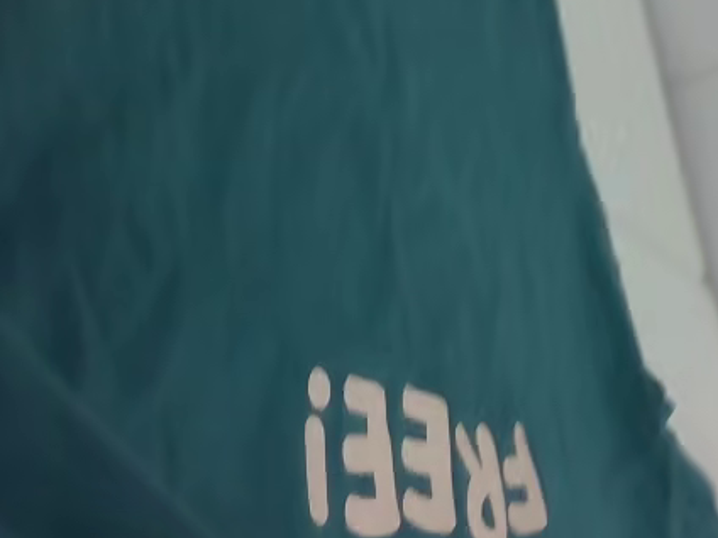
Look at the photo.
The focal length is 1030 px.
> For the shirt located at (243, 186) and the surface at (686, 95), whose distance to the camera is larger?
surface at (686, 95)
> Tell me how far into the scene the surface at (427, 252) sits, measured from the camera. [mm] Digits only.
442
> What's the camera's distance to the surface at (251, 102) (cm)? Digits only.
36.5
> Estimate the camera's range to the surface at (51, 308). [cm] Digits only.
25.5
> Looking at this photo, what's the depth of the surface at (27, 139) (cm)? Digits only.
26.6
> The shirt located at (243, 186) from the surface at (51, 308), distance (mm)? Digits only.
103
